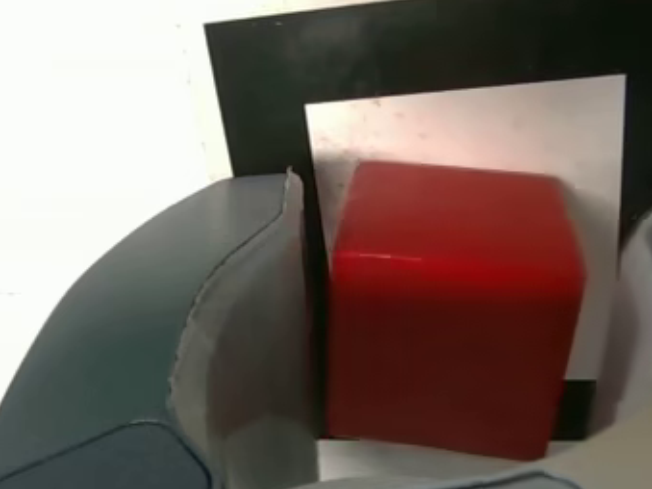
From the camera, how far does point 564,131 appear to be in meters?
0.149

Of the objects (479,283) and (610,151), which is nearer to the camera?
(479,283)

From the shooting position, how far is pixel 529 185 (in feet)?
0.484

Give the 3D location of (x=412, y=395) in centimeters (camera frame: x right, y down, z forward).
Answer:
(1.5, 2.6, 13.2)

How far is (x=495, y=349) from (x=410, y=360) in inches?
0.56

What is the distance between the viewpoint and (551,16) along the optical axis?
0.458ft

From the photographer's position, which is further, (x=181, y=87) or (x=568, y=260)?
(x=181, y=87)

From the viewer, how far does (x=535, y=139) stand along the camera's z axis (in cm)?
15.1

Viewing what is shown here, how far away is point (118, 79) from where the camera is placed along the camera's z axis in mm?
157

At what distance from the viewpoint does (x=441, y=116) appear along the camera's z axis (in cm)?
15.1

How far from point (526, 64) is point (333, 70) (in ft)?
0.121

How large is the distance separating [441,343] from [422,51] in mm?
57

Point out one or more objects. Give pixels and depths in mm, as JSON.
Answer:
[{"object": "red cube", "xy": [452, 297], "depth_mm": 122}]

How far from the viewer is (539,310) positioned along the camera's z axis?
120 millimetres

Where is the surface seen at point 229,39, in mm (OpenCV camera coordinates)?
(-19, -41, 150)

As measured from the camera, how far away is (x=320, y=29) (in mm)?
147
